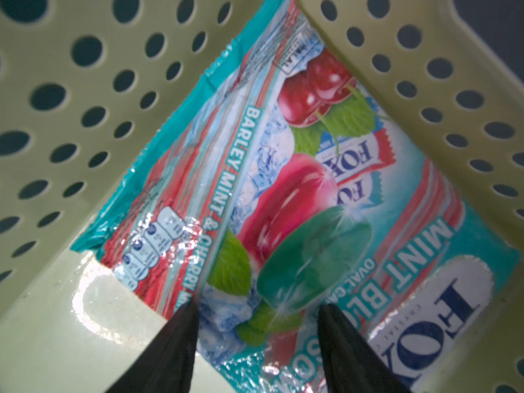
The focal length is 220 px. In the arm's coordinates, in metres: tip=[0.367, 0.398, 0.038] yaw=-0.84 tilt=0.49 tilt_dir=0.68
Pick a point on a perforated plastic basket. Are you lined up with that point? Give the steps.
Perforated plastic basket: pixel (77, 75)
Going straight down, the gripper lands at: (254, 315)
Gap right in the image ~ -0.051 m
Gap up in the image ~ 0.079 m
Image right, in the arm's axes = (cos(yaw), sin(yaw)) = (cos(-0.84), sin(-0.84)) = (0.667, -0.745)
Image up, in the arm's axes = (-sin(yaw), cos(yaw)) = (0.745, 0.667)
Move = gap right * image right + gap up * image up = -0.051 * (0.667, -0.745) + 0.079 * (0.745, 0.667) = (0.025, 0.091) m
Goal = tip + move = (0.367, 0.398) + (0.025, 0.091) = (0.392, 0.489) m
Distance to move = sqrt(0.025**2 + 0.091**2) = 0.094 m
Lined up (within 0.02 m)? 0.094 >= 0.02, so no
